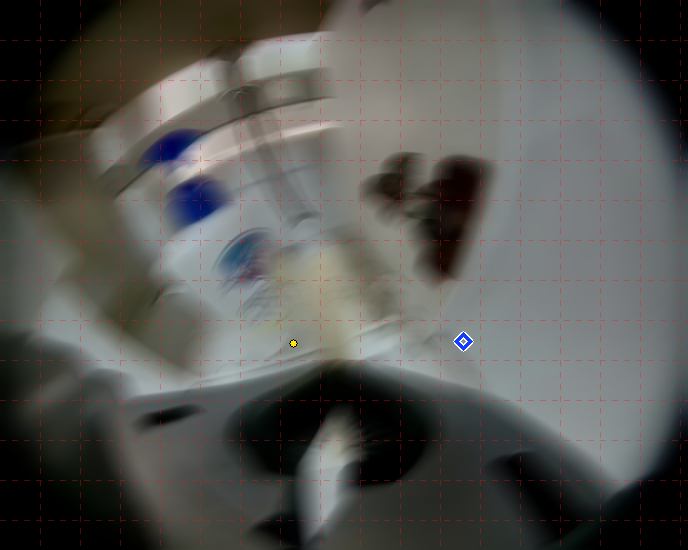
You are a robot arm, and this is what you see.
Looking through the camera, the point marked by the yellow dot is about 6.7 in away.
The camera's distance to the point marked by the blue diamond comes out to 3.1 in.
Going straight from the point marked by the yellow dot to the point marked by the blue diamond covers 6.3 in.
